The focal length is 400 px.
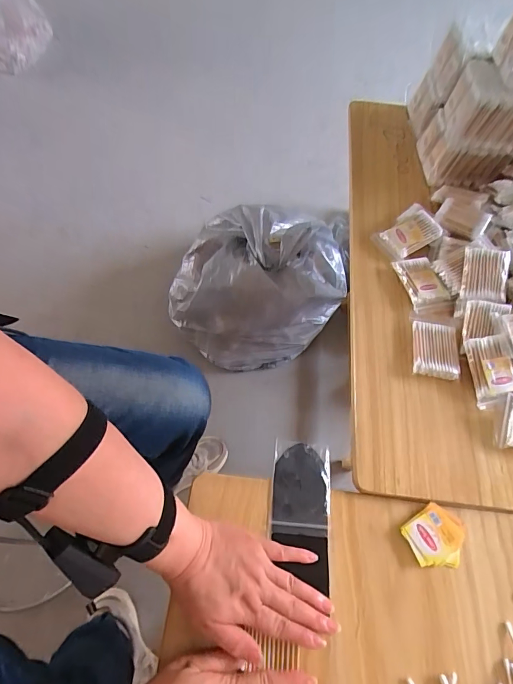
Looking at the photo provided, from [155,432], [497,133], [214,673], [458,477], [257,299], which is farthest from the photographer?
[257,299]

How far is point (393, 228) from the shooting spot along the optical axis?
24.58 inches

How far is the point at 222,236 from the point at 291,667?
3.056 ft

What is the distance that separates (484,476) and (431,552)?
4.39 inches

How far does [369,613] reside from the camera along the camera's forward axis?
0.400 meters

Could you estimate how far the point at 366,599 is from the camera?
40.5 cm

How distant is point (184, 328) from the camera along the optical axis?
1043mm

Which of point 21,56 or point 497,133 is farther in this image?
point 21,56

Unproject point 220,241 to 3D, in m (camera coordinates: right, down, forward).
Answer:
(-0.097, -0.274, 1.081)

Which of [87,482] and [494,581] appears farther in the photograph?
[494,581]

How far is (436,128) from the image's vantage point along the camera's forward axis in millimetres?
699

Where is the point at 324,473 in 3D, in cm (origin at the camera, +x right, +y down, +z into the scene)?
(7.8, 15.0, 45.5)

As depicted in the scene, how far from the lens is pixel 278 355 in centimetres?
106.6

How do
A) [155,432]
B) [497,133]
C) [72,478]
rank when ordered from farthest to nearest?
1. [497,133]
2. [155,432]
3. [72,478]

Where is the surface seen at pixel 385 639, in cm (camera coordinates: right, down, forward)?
(12.5, 29.0, 38.9)

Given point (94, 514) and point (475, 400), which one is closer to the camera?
point (94, 514)

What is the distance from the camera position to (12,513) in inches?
10.17

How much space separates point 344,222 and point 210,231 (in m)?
0.441

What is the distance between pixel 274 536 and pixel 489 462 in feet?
0.871

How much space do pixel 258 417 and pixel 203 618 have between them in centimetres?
74.8

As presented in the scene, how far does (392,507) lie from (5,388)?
400mm

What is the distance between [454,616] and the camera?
0.398 meters

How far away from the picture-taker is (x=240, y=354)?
3.404 feet
